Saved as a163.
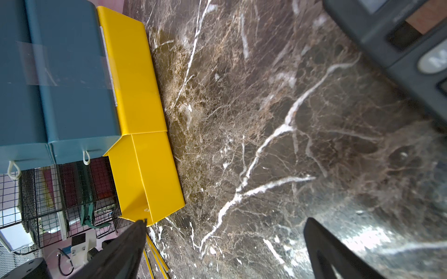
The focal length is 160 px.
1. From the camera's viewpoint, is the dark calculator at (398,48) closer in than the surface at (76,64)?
yes
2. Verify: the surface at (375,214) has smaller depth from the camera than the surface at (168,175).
yes
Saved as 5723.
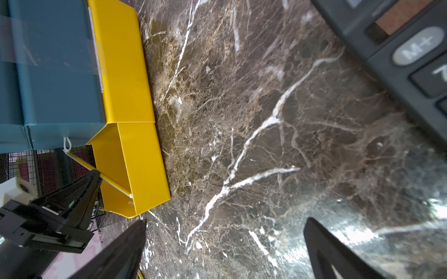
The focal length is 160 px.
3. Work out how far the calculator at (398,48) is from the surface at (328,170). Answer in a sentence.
My estimate is 80 mm.
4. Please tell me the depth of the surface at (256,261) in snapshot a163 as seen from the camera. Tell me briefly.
Roughly 187 mm from the viewpoint.
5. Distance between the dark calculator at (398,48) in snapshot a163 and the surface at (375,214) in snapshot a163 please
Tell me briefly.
Estimated: 100 mm.
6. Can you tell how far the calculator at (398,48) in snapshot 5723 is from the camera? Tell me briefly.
80 mm.
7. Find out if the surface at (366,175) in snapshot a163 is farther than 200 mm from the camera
no
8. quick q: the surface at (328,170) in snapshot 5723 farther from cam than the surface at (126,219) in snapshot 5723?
no
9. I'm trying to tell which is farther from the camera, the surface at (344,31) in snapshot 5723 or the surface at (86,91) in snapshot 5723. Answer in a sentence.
The surface at (86,91) in snapshot 5723 is further away.
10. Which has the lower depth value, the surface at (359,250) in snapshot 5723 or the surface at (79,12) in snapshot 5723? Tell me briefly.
Closer: the surface at (359,250) in snapshot 5723
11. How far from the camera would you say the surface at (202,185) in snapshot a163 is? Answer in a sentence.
It's 241 mm away.
